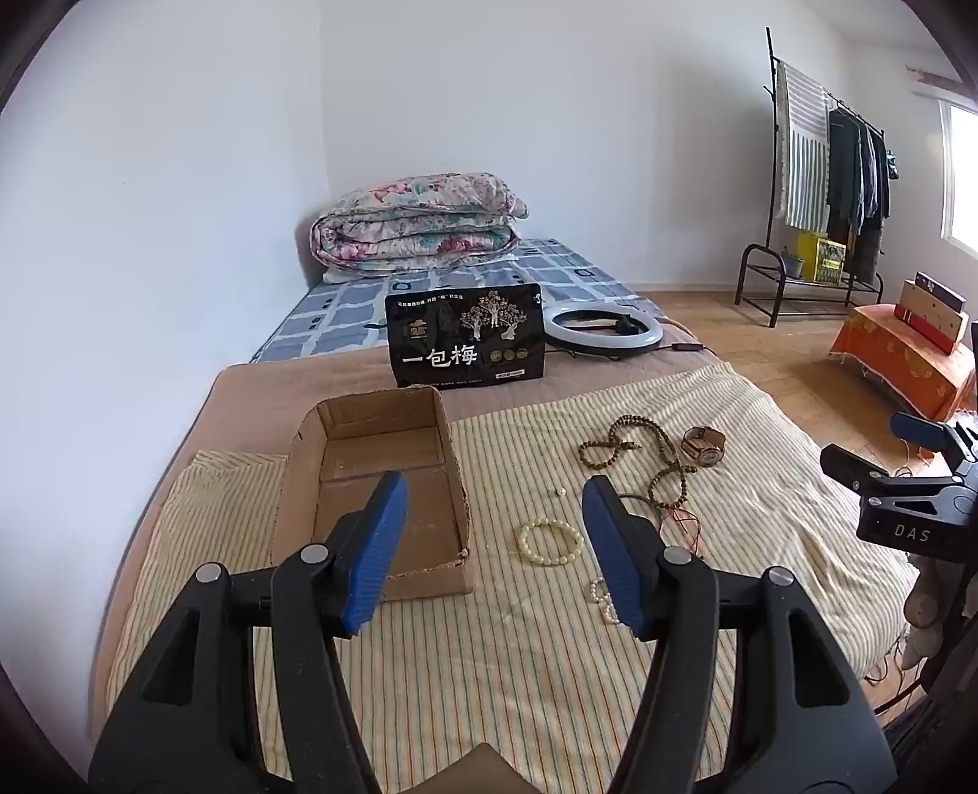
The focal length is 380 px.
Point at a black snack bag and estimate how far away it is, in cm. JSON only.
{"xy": [466, 335], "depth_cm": 56.2}
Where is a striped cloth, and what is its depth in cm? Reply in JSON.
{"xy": [518, 666], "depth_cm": 23.8}
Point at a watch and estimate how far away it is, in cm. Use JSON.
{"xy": [704, 444], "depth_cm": 43.9}
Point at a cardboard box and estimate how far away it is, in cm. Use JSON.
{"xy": [354, 437], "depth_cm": 47.7}
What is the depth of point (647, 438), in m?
0.46
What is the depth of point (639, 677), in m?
0.22
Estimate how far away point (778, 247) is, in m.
1.58
